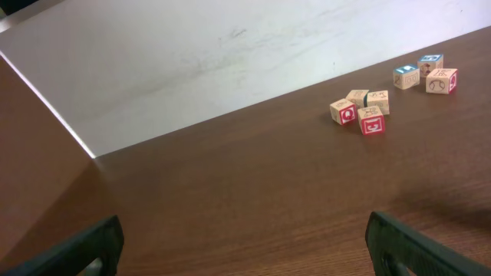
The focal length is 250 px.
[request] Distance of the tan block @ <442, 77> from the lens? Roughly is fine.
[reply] 379 mm.
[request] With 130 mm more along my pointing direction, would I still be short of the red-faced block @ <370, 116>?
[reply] Yes.
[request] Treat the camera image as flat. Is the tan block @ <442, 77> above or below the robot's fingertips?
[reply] Above.
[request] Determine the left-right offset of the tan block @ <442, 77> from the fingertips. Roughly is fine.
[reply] Right 302 mm.
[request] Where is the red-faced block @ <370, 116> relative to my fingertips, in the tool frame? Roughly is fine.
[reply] Right 182 mm; down 57 mm; forward 269 mm.
